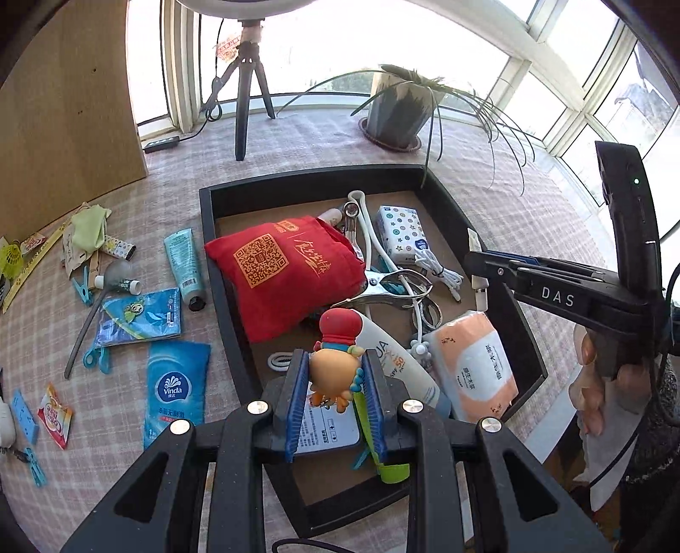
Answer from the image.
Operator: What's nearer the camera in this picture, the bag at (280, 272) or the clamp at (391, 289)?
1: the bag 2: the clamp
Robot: 1: the bag
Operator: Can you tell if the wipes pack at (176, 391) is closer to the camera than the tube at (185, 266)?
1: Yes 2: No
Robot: 1: Yes
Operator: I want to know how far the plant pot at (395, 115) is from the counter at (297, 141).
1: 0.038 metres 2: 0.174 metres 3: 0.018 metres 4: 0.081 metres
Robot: 2: 0.174 metres
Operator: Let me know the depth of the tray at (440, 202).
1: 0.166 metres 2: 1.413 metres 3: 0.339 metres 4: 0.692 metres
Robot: 3: 0.339 metres
